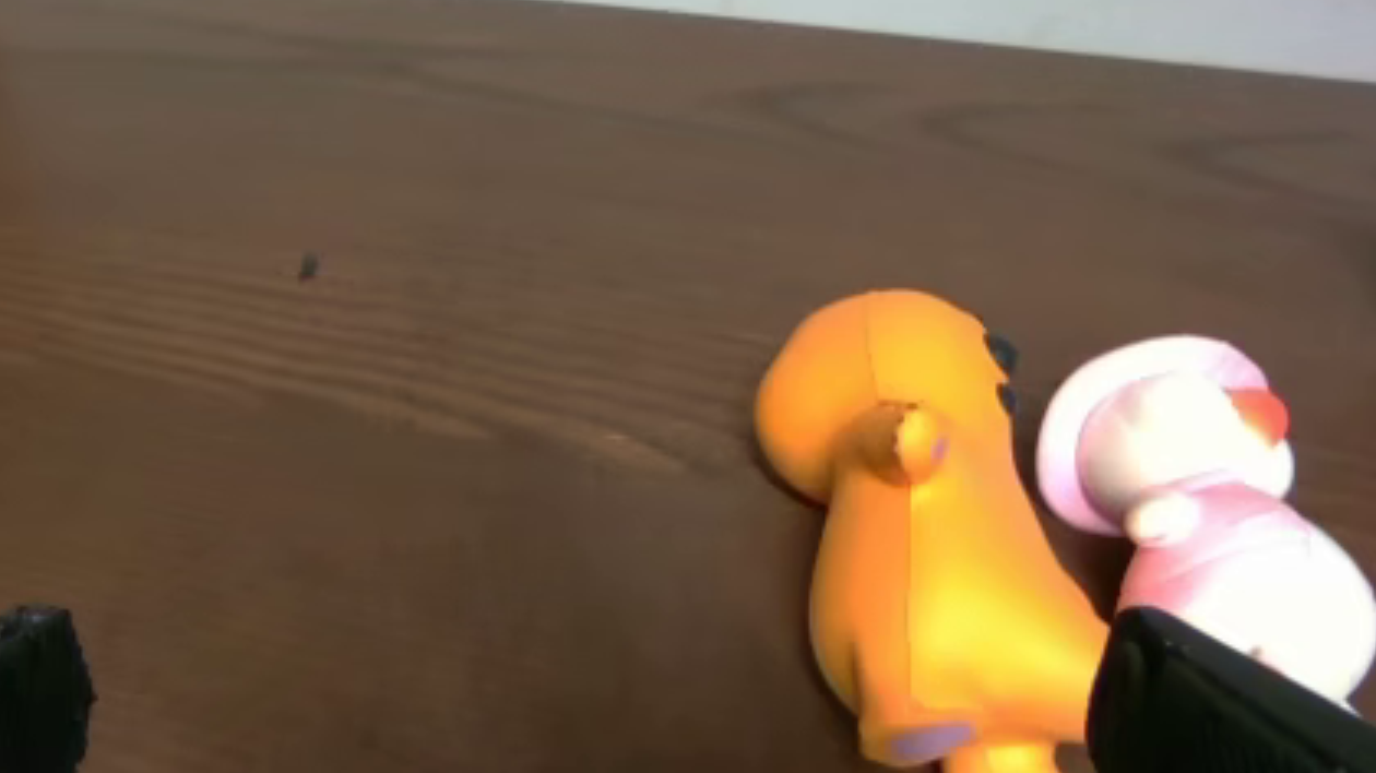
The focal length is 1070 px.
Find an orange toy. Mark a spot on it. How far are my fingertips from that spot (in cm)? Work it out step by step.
Where the fingertips would meet: pixel (562, 667), depth ≈ 9.5 cm
Orange toy: pixel (961, 633), depth ≈ 22.4 cm
Forward = object depth − fingertip depth = 22.4 − 9.5 = 12.9 cm
Right of the fingertips ≈ 8.3 cm
Down from the fingertips ≈ 3.9 cm
Straight-line distance = √(forward² + right² + down²) = √(12.9² + 8.3² + 3.9²) = 15.8 cm
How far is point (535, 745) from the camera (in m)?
0.254
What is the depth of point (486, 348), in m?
0.371
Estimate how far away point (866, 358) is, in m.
0.280
